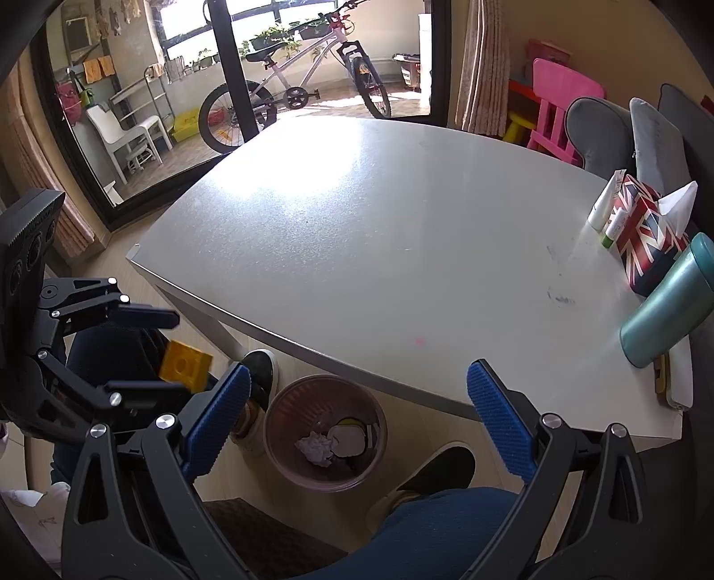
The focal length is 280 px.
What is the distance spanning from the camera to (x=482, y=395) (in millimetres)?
98

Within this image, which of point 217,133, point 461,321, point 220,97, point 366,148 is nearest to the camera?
point 461,321

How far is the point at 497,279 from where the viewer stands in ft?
0.87

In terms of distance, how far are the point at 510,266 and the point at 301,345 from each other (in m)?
0.24

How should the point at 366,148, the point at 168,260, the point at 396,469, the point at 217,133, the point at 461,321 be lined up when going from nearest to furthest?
the point at 461,321, the point at 168,260, the point at 366,148, the point at 396,469, the point at 217,133

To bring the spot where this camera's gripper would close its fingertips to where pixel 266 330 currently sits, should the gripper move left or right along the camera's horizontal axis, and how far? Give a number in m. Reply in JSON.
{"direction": "left", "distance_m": 0.090}

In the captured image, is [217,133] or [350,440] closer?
[350,440]

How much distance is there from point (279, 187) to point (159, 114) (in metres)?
2.83

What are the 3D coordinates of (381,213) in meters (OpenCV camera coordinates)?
(0.031, -0.097, 0.340)

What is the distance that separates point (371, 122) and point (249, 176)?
0.30 meters

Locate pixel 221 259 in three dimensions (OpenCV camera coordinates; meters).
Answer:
(-0.174, -0.038, 0.319)

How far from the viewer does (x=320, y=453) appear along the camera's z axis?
515 mm

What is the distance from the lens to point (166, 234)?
370 mm

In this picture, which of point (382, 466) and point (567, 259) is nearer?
point (567, 259)

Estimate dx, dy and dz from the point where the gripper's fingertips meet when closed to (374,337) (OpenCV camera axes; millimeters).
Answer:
(14, 6, 112)

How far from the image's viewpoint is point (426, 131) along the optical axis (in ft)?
1.61

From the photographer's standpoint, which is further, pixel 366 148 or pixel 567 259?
pixel 366 148

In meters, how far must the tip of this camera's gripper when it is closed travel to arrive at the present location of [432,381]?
0.11

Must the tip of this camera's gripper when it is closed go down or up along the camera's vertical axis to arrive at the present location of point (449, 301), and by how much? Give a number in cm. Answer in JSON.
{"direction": "up", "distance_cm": 2.4}

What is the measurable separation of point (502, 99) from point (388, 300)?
1391 mm

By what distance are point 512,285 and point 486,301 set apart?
0.134 ft

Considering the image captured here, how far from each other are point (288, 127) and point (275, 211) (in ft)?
1.20

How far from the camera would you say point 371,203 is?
1.160 ft

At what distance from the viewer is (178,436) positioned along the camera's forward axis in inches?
2.51

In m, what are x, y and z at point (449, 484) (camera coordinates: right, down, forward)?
(0.193, 0.409, 0.446)

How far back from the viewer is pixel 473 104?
1.06 metres

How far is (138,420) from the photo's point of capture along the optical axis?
0.10 metres
